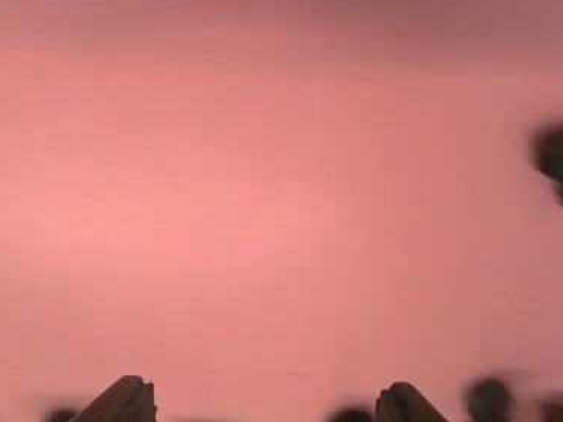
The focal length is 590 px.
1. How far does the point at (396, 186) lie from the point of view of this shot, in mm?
About 168 millimeters.
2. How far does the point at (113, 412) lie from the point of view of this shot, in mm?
About 74 millimeters.
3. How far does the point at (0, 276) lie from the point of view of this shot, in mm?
About 175 millimeters.
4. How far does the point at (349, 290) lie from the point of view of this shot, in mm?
About 182 millimeters.
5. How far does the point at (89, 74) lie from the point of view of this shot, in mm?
About 150 millimeters.
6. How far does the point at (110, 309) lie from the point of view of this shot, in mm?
About 182 millimeters.
